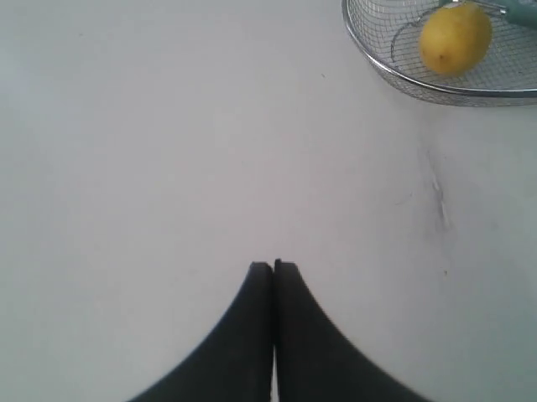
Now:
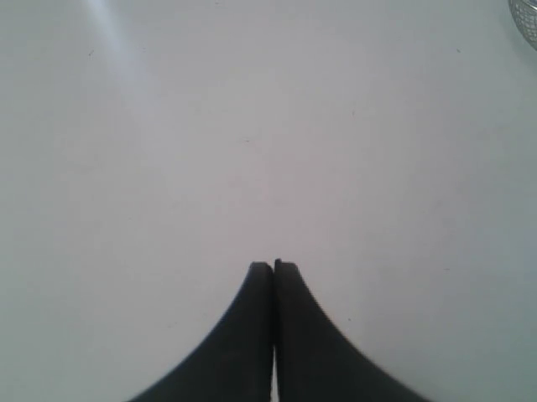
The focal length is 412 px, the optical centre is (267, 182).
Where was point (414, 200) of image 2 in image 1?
[305, 251]
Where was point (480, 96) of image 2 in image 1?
[347, 131]
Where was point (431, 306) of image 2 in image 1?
hidden
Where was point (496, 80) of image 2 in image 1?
[359, 111]
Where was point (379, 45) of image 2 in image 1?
[258, 79]
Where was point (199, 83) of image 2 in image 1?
[93, 148]
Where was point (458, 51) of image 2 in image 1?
[326, 80]
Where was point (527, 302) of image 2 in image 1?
[391, 329]
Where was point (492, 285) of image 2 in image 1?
[367, 318]
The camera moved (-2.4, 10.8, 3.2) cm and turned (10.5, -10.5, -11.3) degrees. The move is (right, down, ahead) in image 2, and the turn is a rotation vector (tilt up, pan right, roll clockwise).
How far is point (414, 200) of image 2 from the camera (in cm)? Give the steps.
Match in image 1: (305, 251)
Lens distortion: small
Corrected for the turn = (305, 251) rotated by (-10.5, 10.5, 11.3) degrees = (364, 350)
Disparity in y = 350 - 200 = 150 px
Pixels from centre = 350 - 182 = 168 px
Depth = (focal length * move down - pixels from centre * move ahead) / disparity = (412 * 10.8 - 168 * 3.2) / 150 = (4449.6 - 537.6) / 150 = 3912 / 150 = 26.1 cm
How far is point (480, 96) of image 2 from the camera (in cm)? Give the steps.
Match in image 1: (347, 131)
Lens distortion: small
Corrected for the turn = (347, 131) rotated by (-10.5, 10.5, 11.3) degrees = (430, 231)
Disparity in y = 231 - 96 = 135 px
Pixels from centre = 231 - 182 = 49 px
Depth = (focal length * move down - pixels from centre * move ahead) / disparity = (412 * 10.8 - 49 * 3.2) / 135 = (4449.6 - 156.8) / 135 = 4292.8 / 135 = 31.8 cm
